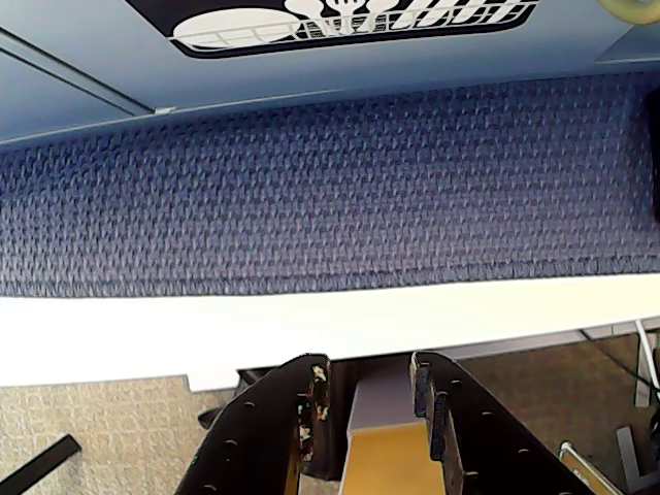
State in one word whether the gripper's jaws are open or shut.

Open

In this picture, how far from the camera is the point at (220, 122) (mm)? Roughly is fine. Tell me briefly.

It's about 255 millimeters away.

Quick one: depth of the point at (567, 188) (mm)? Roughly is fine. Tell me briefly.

It's 254 millimeters away.

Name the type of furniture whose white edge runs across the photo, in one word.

Table

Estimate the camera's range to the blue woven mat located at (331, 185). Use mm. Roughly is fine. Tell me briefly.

The blue woven mat located at (331, 185) sits about 257 millimeters away.

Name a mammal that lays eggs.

The platypus

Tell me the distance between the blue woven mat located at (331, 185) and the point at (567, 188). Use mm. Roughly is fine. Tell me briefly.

About 90 millimeters.

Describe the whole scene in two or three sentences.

A dark gripper points toward a white tabletop edge with a blue woven textile laid along it. Behind the textile is a blue surface with a black panel showing pale utensil shapes, including a fork. Below the table edge, a beige patterned floor and some dark and yellowish objects are visible.

